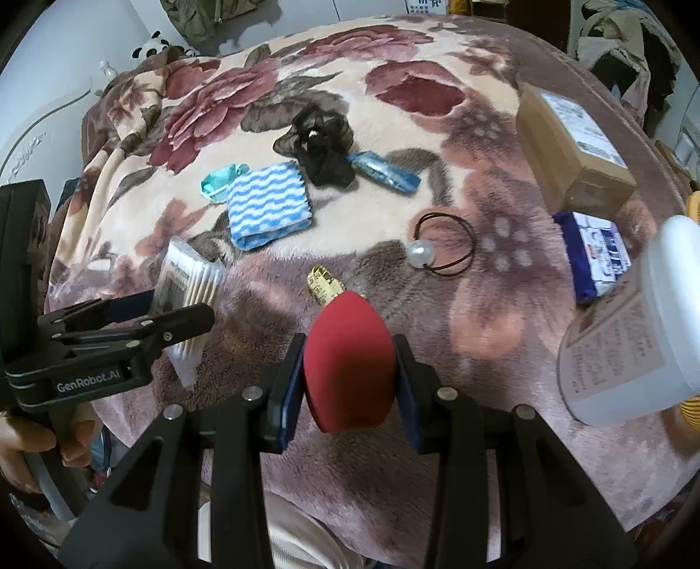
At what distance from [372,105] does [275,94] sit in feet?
0.919

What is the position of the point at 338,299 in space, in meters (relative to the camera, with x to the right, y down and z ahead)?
(-0.003, 0.009, 0.114)

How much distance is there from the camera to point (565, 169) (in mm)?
175

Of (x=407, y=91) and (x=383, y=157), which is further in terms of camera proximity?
(x=407, y=91)

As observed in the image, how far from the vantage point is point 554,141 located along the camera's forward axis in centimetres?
18.6

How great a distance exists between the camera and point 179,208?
0.375 m

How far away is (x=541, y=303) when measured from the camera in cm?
17.7

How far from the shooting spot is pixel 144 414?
0.217m

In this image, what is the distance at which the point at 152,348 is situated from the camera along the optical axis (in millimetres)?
100

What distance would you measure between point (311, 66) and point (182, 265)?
59.9cm

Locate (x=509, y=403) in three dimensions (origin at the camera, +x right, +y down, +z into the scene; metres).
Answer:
(0.119, 0.090, 0.154)

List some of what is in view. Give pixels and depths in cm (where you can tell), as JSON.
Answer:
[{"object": "cardboard box", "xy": [568, 148]}, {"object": "blue tissue pack", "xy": [595, 249]}, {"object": "pearl hair tie", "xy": [442, 244]}, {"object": "blue wrapper", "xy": [385, 171], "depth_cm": 25.5}, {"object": "white bottle", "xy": [630, 332]}, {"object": "blue-white striped cloth", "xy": [267, 205], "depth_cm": 26.2}]

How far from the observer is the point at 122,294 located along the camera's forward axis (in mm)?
314

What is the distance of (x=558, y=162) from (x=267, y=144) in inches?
16.01

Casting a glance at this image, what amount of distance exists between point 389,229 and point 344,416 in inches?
7.38

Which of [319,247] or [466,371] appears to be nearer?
[466,371]

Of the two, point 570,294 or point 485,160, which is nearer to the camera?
point 570,294

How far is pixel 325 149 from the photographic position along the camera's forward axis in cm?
25.7
